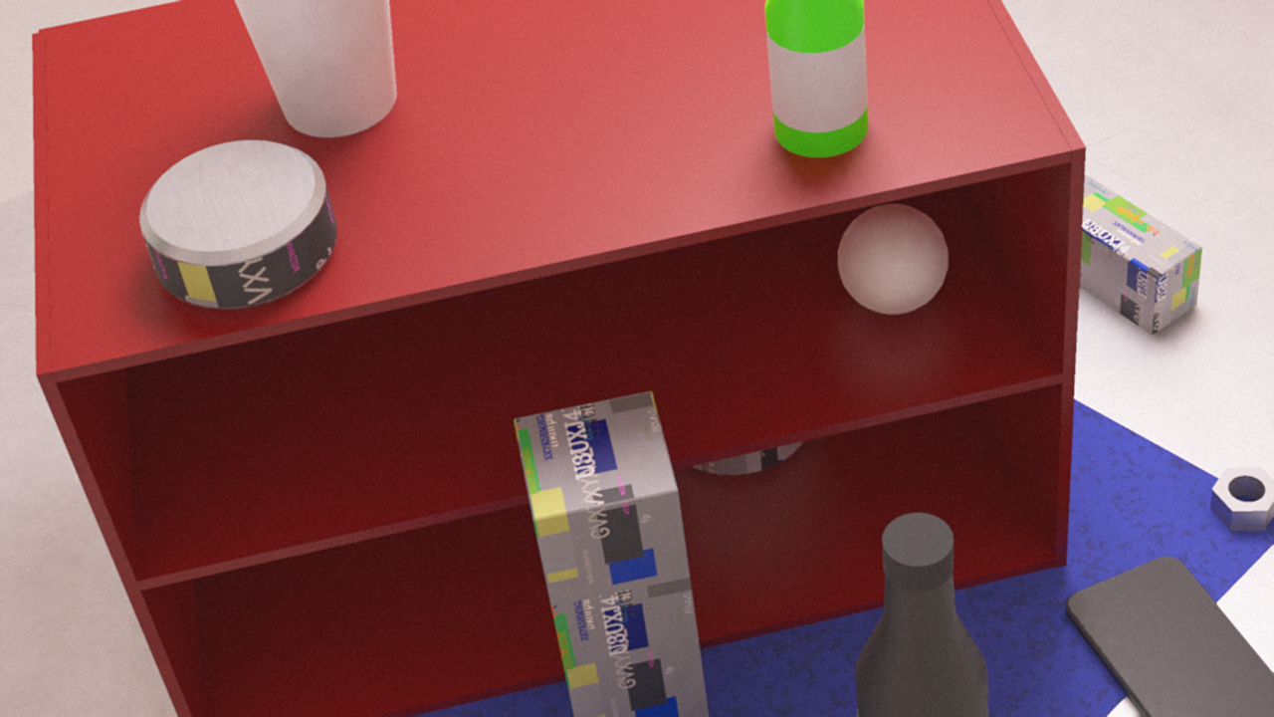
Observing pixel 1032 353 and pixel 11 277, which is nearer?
pixel 1032 353

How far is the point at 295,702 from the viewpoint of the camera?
3.935 feet

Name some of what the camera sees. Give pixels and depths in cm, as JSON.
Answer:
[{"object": "ball", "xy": [893, 259], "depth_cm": 111.7}, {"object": "can", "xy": [239, 224], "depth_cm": 98.3}]

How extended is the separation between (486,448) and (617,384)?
0.077m

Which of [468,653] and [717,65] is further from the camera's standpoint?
[468,653]

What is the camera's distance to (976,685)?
991 millimetres

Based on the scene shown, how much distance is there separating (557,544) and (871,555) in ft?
0.886

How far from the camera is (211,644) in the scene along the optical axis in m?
1.235

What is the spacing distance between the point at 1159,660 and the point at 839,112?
0.356 m

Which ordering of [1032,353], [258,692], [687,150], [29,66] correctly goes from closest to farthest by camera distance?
[687,150] < [1032,353] < [258,692] < [29,66]

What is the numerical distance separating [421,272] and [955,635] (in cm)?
28.8

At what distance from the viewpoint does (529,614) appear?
1226 mm

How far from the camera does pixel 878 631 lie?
0.986 metres

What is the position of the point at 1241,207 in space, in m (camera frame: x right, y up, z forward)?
(0.386, 0.096, 1.412)

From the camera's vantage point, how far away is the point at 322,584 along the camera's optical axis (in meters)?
1.258

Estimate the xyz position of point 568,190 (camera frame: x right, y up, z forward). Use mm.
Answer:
(-32, 78, 1031)

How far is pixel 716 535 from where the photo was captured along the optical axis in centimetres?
125.3

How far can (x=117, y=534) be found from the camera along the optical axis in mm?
1056
